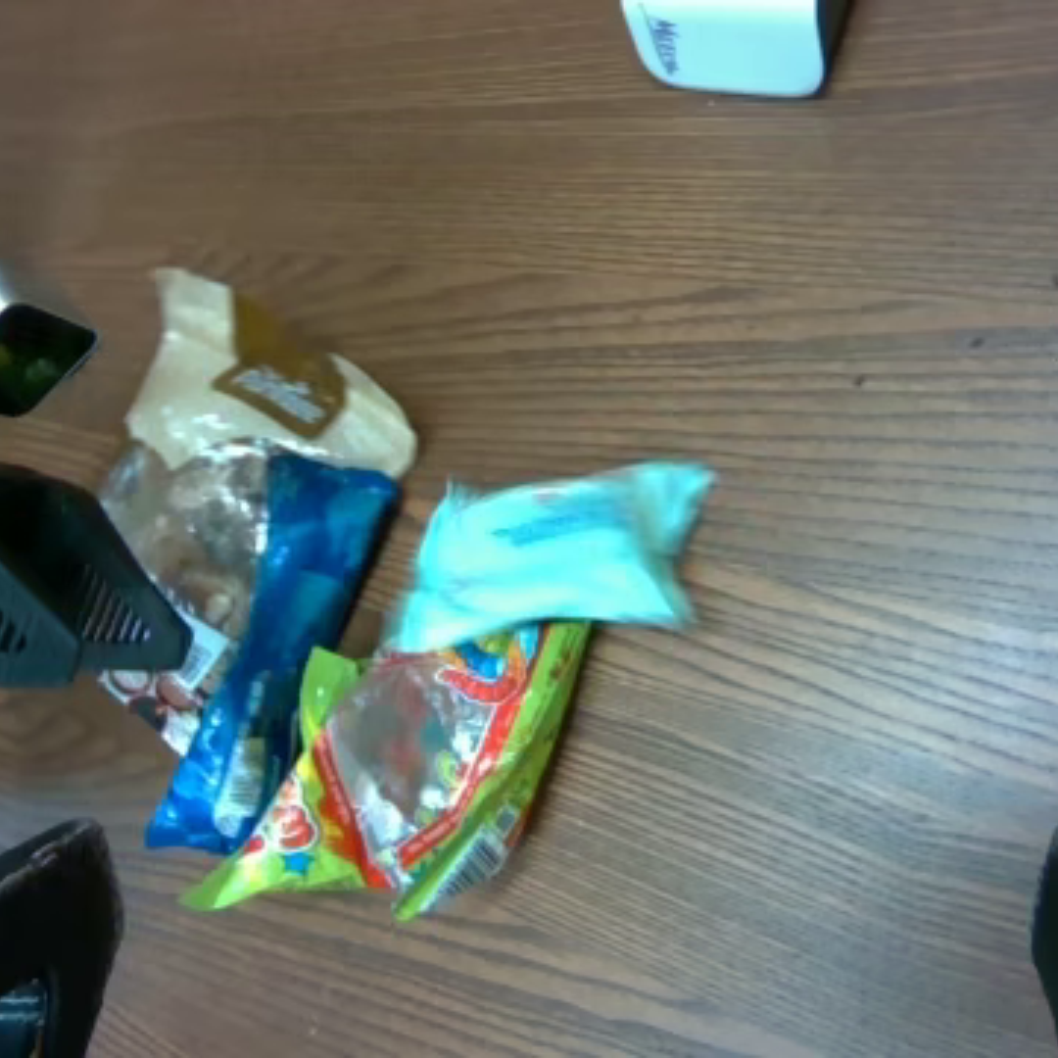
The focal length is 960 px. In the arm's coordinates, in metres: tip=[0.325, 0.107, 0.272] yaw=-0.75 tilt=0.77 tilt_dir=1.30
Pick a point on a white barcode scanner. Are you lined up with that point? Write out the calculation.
White barcode scanner: pixel (750, 57)
Spot straight below the gripper: (887, 788)
Gap right in the image ~ -0.035 m
Gap up in the image ~ 0.304 m
Image right, in the arm's axes = (cos(yaw), sin(yaw)) = (cos(-0.75), sin(-0.75)) = (0.732, -0.682)
Image up, in the arm's axes = (-sin(yaw), cos(yaw)) = (0.682, 0.732)
Move = gap right * image right + gap up * image up = -0.035 * (0.732, -0.682) + 0.304 * (0.682, 0.732) = (0.182, 0.246) m
Target = tip + move = (0.325, 0.107) + (0.182, 0.246) = (0.507, 0.353) m
Length of the move = sqrt(0.182**2 + 0.246**2) = 0.306 m
Lined up (within 0.02 m)? 0.306 >= 0.02, so no
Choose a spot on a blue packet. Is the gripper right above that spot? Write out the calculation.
Blue packet: pixel (327, 501)
Spot straight below the gripper: (887, 788)
Gap right in the image ~ -0.242 m
Gap up in the image ~ 0.126 m
Image right, in the arm's axes = (cos(yaw), sin(yaw)) = (cos(-0.75), sin(-0.75)) = (0.732, -0.682)
Image up, in the arm's axes = (-sin(yaw), cos(yaw)) = (0.682, 0.732)
Move = gap right * image right + gap up * image up = -0.242 * (0.732, -0.682) + 0.126 * (0.682, 0.732) = (-0.091, 0.257) m
Target = tip + move = (0.325, 0.107) + (-0.091, 0.257) = (0.234, 0.364) m
Length of the move = sqrt((-0.091)**2 + 0.257**2) = 0.273 m
Lined up (within 0.02 m)? 0.273 >= 0.02, so no
